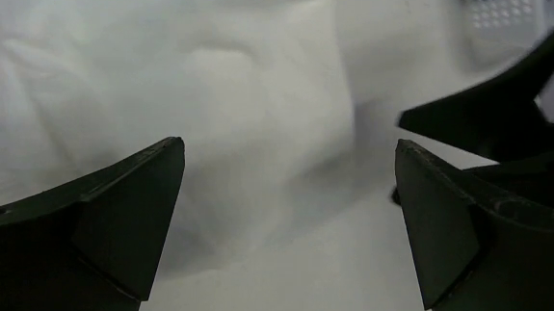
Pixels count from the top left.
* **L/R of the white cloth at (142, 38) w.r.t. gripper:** Left
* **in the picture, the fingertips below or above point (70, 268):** Above
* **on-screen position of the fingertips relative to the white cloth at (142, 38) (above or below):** Below
